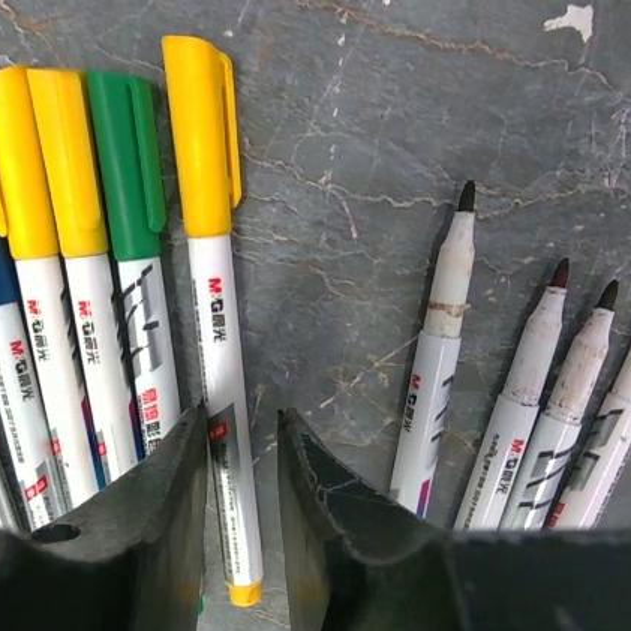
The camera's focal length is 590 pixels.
[request] What distance is the dark-tipped pen at (466, 203) from the camera at?
[reply] 5.3 inches
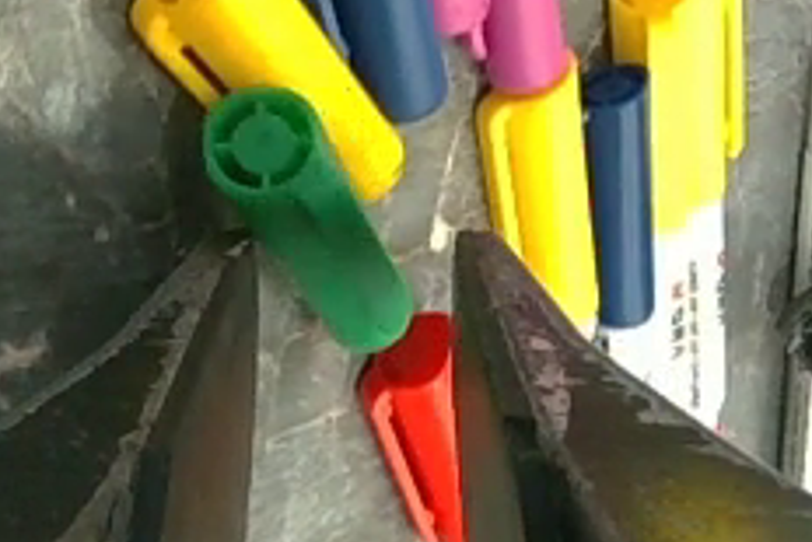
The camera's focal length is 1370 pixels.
[request] What distance is the red cap at (407, 382) from the camera at?
[reply] 6.6 inches
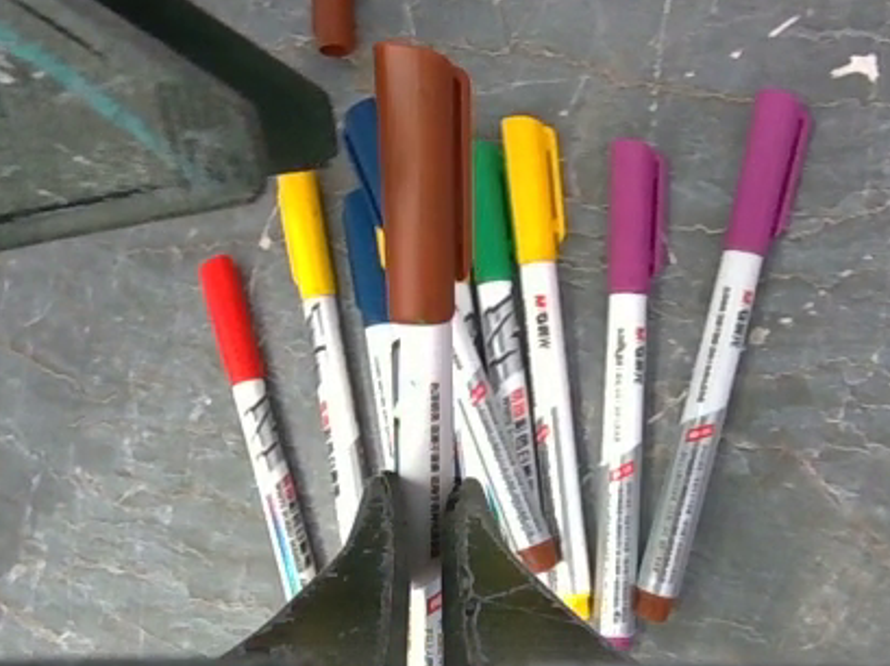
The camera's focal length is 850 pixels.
[request] What distance is the brown cap at (425, 92) from the camera at?
[reply] 4.8 inches
